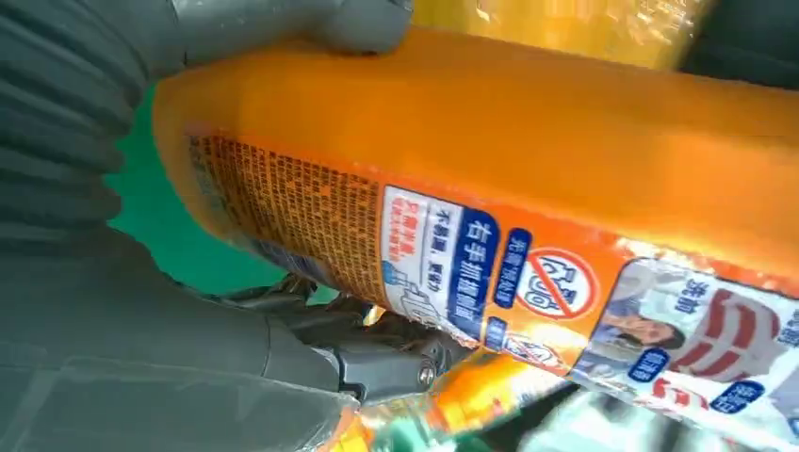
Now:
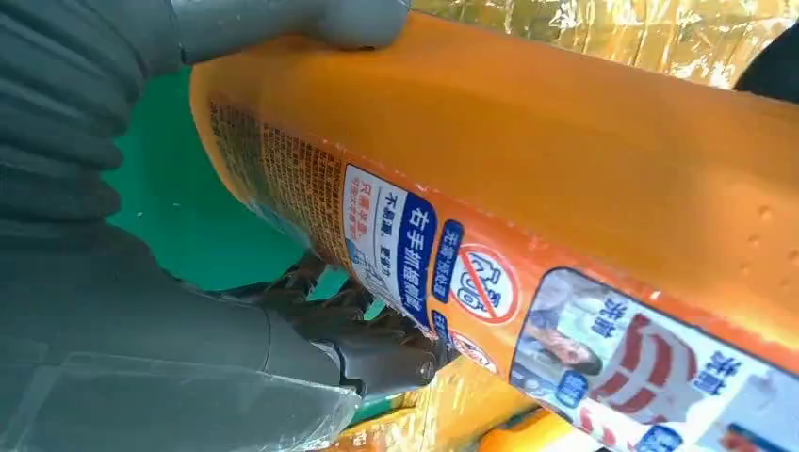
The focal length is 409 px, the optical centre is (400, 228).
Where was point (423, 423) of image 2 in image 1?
hidden
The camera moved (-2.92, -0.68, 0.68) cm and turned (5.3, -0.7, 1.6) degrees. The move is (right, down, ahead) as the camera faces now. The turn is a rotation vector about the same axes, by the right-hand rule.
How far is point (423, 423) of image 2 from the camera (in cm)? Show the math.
In image 1: hidden, so can't triangulate
Depth ~ 40.7 cm
